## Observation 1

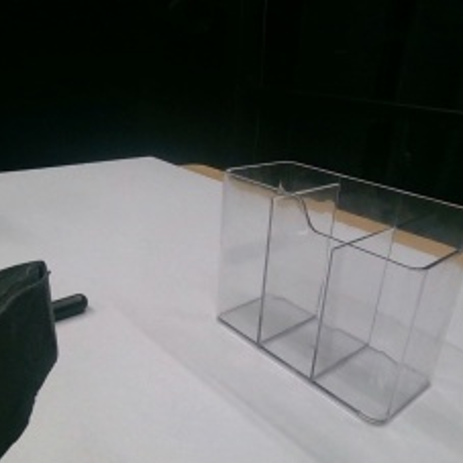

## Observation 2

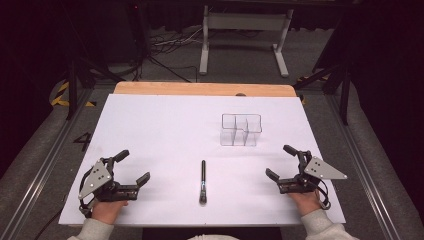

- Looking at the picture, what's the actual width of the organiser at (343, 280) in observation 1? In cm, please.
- 13.1 cm
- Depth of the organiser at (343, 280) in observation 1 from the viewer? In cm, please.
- 20.9 cm
